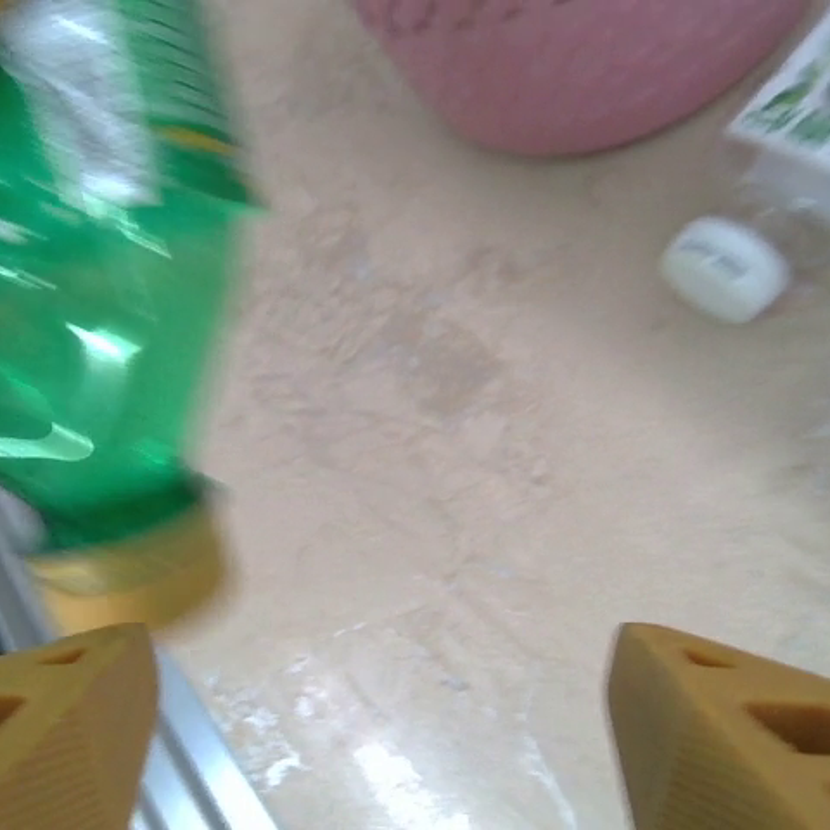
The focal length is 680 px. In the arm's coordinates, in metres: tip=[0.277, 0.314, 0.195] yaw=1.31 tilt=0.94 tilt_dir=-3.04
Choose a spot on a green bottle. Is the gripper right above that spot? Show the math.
Green bottle: at (57, 294)
Where the gripper would land: (610, 678)
Error right in the picture ≈ -0.025 m
Error up in the picture ≈ 0.041 m
Picture right, in the arm's axes = (cos(yaw), sin(yaw)) = (cos(1.31), sin(1.31)) = (0.258, 0.966)
Picture up, in the arm's axes = (-sin(yaw), cos(yaw)) = (-0.966, 0.258)
Move = error right * picture right + error up * picture up = -0.025 * (0.258, 0.966) + 0.041 * (-0.966, 0.258) = (-0.046, -0.014) m
Goal = tip + move = (0.277, 0.314) + (-0.046, -0.014) = (0.231, 0.300) m
Distance to move = sqrt((-0.046)^2 + (-0.014)^2) = 0.048 m
Lined up (within 0.02 m)? 0.048 >= 0.02, so no
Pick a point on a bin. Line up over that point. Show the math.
Bin: at (574, 71)
Where the gripper would land: (610, 678)
Error right in the picture ≈ 0.024 m (as if seen from straight overhead; perspective puts the point's pixel left of the landing spot)
Error up in the picture ≈ 0.219 m
Picture right, in the arm's axes = (cos(yaw), sin(yaw)) = (cos(1.31), sin(1.31)) = (0.258, 0.966)
Picture up, in the arm's axes = (-sin(yaw), cos(yaw)) = (-0.966, 0.258)
Move = error right * picture right + error up * picture up = 0.024 * (0.258, 0.966) + 0.219 * (-0.966, 0.258) = (-0.205, 0.080) m
Goal = tip + move = (0.277, 0.314) + (-0.205, 0.080) = (0.072, 0.394) m
Distance to move = sqrt((-0.205)^2 + 0.080^2) = 0.220 m
Already lined up (within 0.02 m)? 0.220 >= 0.02, so no
